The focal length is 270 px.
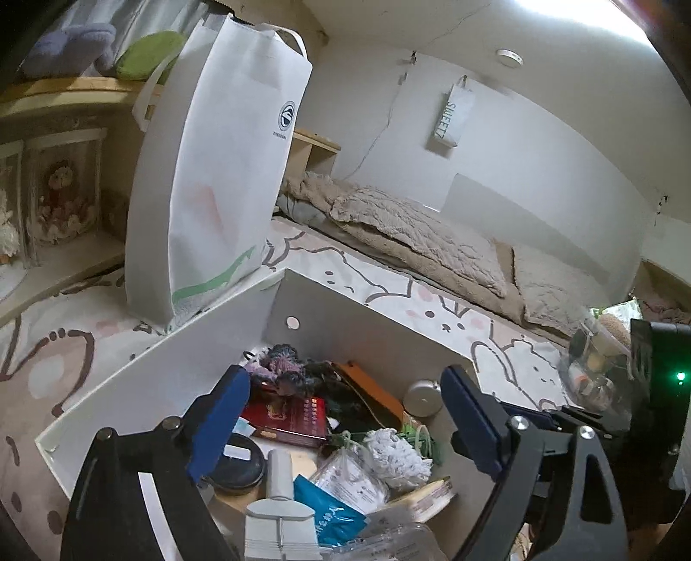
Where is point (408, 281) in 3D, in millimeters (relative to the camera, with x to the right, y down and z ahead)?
(180, -40, 708)

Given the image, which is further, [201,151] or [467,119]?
[467,119]

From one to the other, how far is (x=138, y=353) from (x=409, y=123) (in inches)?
50.94

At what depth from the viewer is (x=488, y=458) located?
0.061 meters

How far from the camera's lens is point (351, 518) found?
14.4 centimetres

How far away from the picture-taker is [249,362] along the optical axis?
0.276 m

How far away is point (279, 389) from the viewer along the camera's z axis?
9.49 inches

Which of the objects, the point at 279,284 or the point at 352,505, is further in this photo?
the point at 279,284

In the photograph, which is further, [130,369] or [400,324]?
[400,324]

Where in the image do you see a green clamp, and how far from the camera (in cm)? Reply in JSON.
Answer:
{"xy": [415, 436], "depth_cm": 23.8}

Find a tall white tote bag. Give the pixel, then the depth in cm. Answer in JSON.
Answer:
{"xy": [216, 190], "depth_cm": 25.9}

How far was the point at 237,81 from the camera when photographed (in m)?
0.194

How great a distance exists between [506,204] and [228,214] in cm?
123.0

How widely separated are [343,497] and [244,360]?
195 mm

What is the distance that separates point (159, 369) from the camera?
0.144 metres

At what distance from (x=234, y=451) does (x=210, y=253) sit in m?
0.232

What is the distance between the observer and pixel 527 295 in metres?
0.828

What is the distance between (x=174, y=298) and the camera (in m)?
0.268

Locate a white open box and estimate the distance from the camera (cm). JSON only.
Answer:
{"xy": [173, 367], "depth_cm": 16.0}

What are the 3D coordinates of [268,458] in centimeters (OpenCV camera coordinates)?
(-5.6, 12.4, 16.9)
